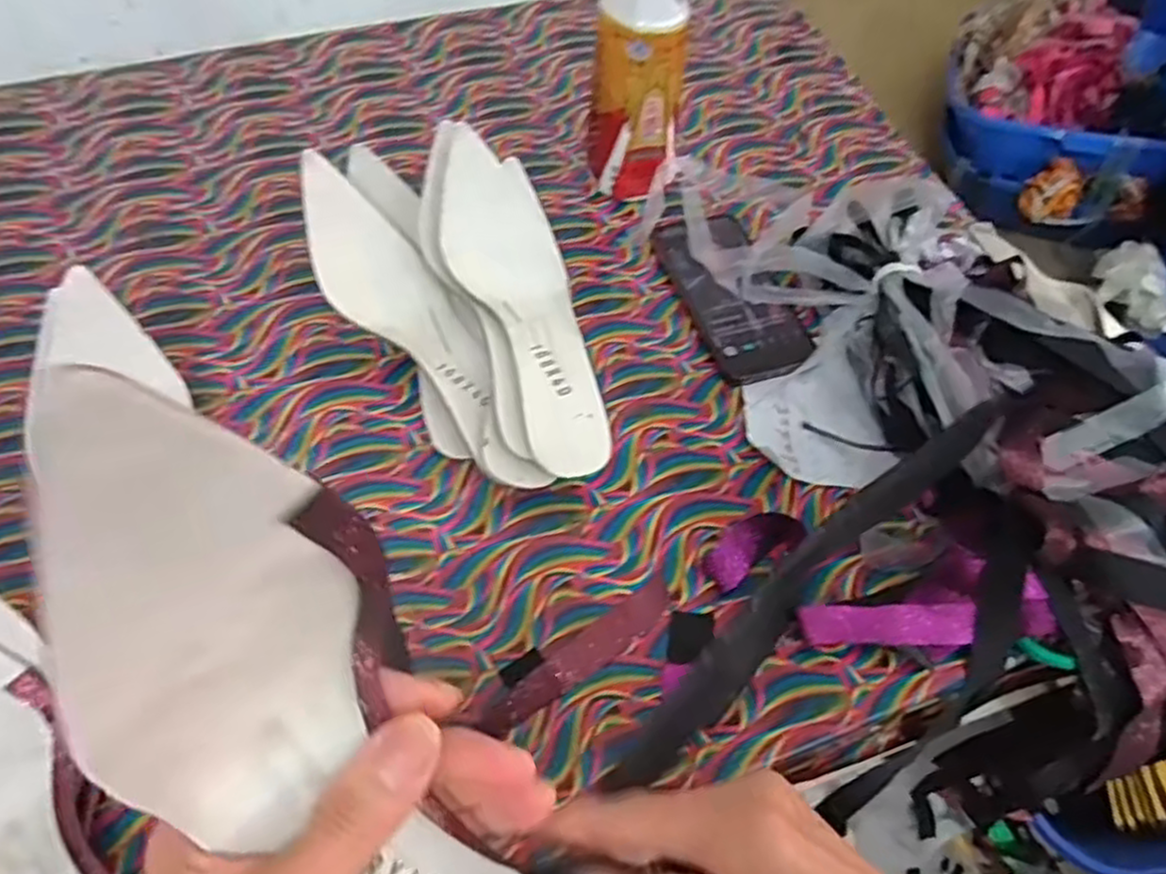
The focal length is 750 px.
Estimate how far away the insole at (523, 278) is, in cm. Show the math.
Opposite edges: (452, 131), (604, 468)
Real span across the view ≈ 24.6 cm
Span in pixels = √((604 - 452)² + (468 - 131)²) = 370 px
Depth = focal length · real span / span in pixels = 750 · 24.6 / 370 = 49.9 cm
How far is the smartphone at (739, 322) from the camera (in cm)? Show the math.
Opposite edges: (674, 218), (765, 379)
Real span across the view ≈ 14.1 cm
Span in pixels = √((765 - 674)² + (379 - 218)²) = 185 px
Depth = focal length · real span / span in pixels = 750 · 14.1 / 185 = 57.2 cm
